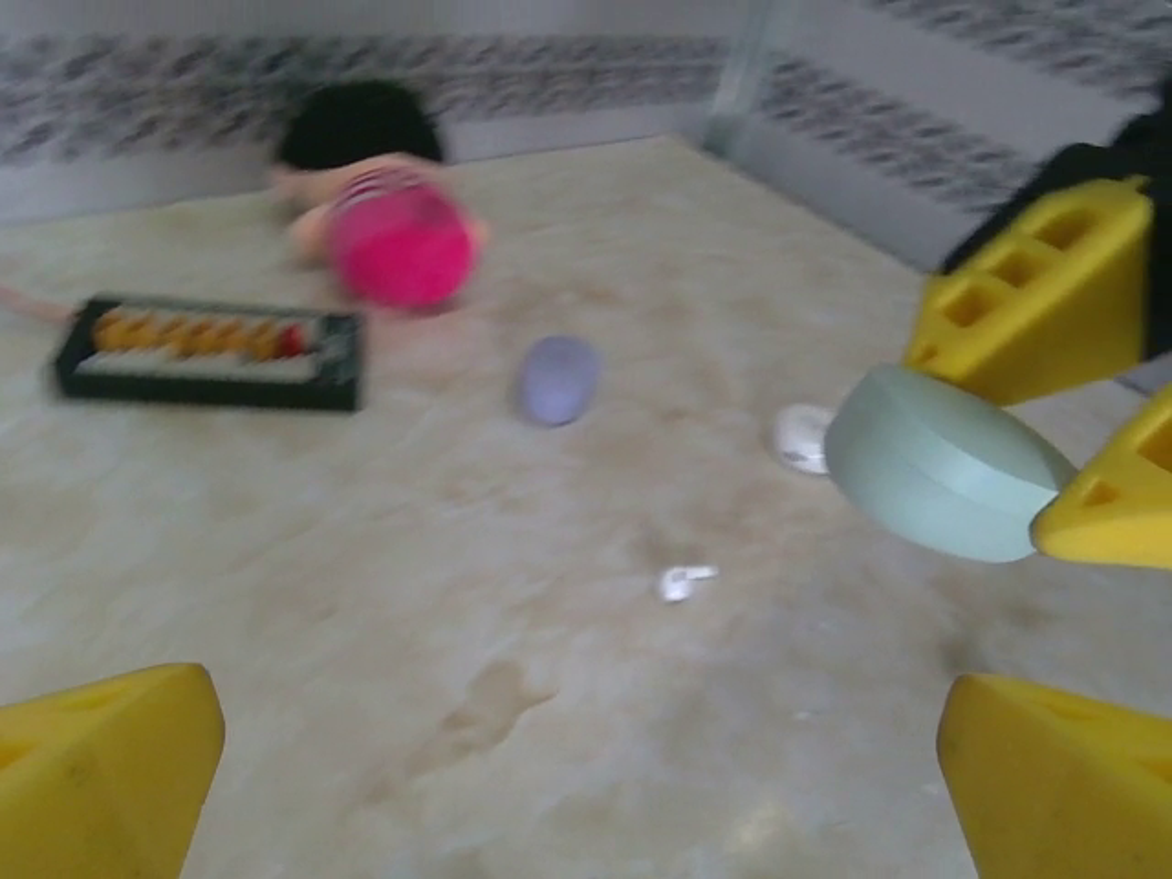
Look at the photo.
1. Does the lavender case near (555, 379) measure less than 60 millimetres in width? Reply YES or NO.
YES
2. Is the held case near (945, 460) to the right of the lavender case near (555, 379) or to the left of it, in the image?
right
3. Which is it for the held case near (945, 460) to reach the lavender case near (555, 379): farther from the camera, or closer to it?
farther
